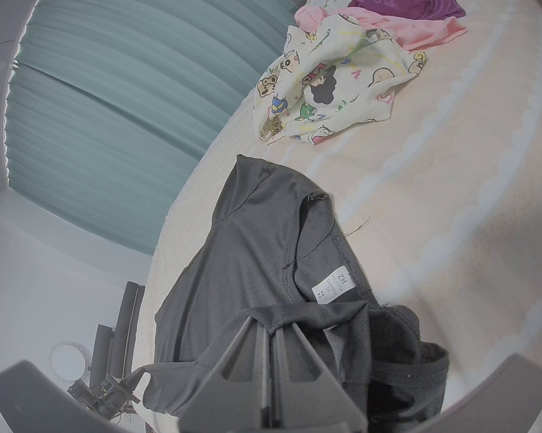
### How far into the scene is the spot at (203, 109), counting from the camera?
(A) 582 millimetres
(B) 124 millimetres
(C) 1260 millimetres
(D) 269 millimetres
C

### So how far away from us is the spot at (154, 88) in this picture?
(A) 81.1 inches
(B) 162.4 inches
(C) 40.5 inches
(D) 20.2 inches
C

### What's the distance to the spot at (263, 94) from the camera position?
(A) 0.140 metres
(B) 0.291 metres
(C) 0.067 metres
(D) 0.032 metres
B

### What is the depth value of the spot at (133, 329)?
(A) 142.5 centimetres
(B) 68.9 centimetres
A

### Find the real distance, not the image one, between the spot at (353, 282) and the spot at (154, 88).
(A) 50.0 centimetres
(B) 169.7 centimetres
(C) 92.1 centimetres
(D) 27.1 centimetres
B

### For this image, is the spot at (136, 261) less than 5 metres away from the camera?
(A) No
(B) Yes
B

